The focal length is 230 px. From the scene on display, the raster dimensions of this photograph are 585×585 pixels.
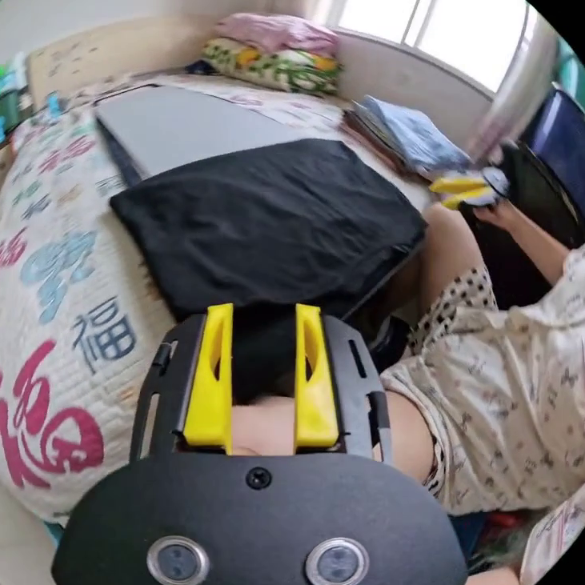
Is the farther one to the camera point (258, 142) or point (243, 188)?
point (258, 142)

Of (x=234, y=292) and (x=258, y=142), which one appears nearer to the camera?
(x=234, y=292)

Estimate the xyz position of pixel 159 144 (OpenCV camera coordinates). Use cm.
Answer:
(-48.4, -57.5, 65.3)

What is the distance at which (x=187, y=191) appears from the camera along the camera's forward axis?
1.747ft

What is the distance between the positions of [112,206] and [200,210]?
269 mm

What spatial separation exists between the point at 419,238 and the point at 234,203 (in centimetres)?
60.8

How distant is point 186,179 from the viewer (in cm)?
55.5

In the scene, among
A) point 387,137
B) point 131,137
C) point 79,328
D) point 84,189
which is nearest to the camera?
point 79,328

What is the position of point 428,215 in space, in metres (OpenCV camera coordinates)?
(0.592, -0.330, 0.855)

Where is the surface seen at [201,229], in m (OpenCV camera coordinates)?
(-0.206, -0.147, 0.477)

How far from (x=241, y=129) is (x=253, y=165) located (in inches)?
13.50

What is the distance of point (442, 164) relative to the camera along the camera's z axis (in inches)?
36.87

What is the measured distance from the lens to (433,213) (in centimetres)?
84.3

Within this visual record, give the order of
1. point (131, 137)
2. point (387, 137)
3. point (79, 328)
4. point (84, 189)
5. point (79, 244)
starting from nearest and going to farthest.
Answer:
point (79, 328), point (79, 244), point (84, 189), point (131, 137), point (387, 137)

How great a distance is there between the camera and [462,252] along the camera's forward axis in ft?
2.371

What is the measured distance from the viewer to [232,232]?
492 mm

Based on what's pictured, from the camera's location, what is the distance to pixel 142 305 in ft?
1.207

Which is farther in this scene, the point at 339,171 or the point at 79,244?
the point at 339,171

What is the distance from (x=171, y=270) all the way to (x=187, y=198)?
23.4 centimetres

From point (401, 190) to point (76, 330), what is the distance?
1.199m

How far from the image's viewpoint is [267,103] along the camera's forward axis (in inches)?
47.84

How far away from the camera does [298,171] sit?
2.253 feet

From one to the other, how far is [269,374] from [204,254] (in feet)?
0.899
